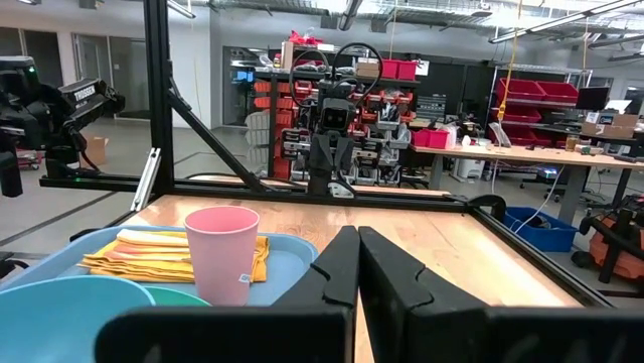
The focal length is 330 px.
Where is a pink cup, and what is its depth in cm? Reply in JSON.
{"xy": [222, 261], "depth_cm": 32.8}
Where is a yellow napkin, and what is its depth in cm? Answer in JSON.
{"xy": [135, 258], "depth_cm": 44.3}
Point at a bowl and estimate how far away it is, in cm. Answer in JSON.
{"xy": [56, 311], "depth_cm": 25.5}
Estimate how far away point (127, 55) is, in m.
4.727
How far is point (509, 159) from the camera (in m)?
2.347
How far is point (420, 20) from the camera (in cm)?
458.8
